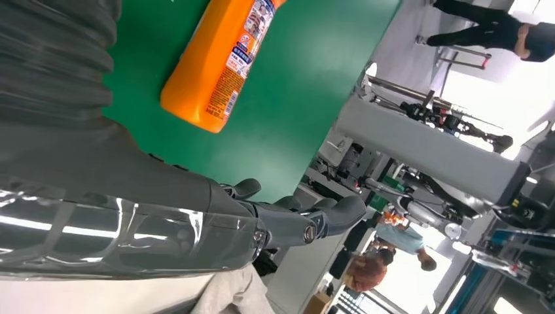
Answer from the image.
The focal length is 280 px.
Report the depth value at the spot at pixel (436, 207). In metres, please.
1.510 metres
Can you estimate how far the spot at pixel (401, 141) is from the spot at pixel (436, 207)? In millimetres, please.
556 millimetres
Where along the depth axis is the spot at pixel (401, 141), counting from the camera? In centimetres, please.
121.1 centimetres
